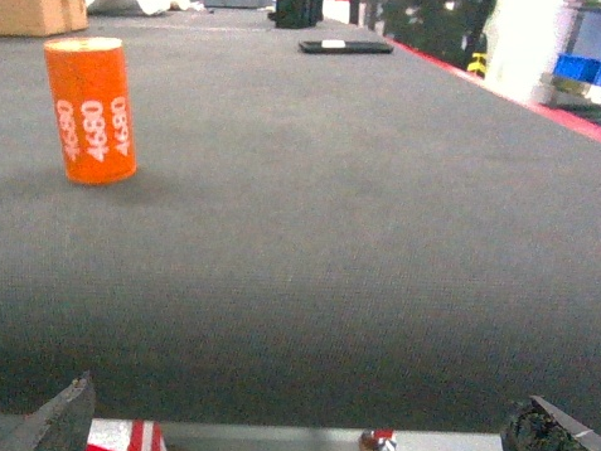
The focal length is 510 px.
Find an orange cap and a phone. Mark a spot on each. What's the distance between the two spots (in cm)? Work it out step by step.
Orange cap: at (86, 68), depth ≈ 28.5 cm
Phone: at (319, 47), depth ≈ 93.5 cm
Gap across the image ≈ 39.7 cm
Depth gap = 93.5 - 28.5 = 65.0 cm
Straight-line distance = √(gap across the image² + depth gap²) = √(39.7² + 65.0²) = 76.2 cm
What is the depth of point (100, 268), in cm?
24.2
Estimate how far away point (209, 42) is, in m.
1.083
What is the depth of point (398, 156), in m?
0.394
